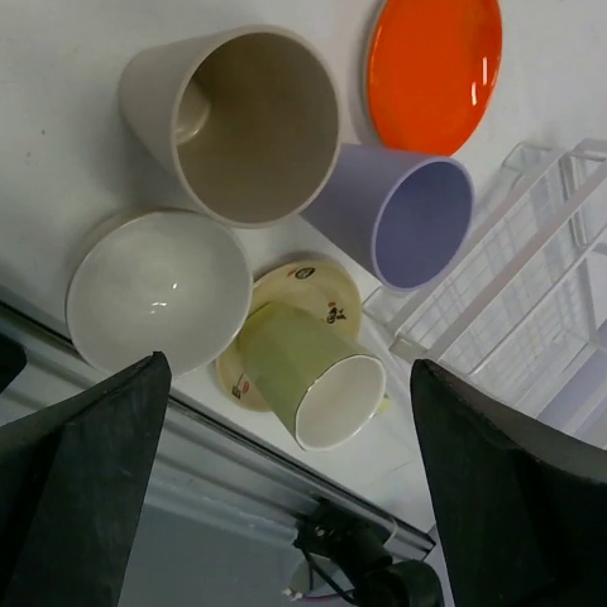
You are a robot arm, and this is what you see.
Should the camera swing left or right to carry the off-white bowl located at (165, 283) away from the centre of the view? right
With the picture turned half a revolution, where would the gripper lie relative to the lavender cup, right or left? right
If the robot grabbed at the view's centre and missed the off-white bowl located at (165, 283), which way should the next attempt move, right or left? left
